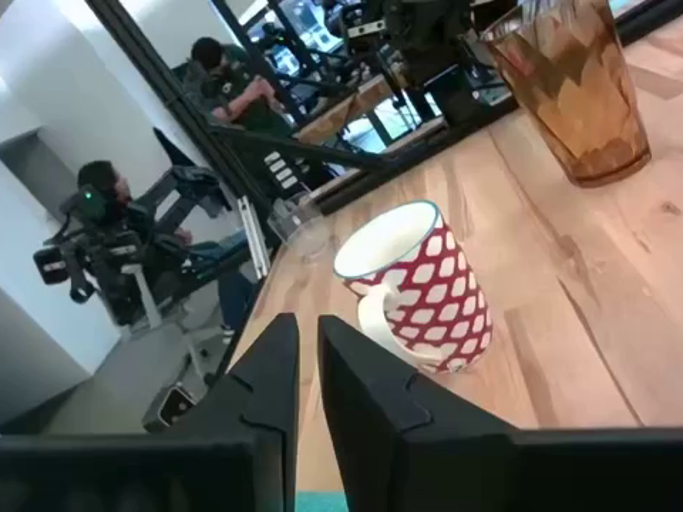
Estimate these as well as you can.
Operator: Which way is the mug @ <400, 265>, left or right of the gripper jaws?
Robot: Right.
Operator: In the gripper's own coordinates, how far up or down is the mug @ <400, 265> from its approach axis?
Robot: Down: 0.052 m.
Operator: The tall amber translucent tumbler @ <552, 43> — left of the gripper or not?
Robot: Nope.
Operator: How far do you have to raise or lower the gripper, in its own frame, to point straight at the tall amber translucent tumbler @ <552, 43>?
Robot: Up: 0.082 m.
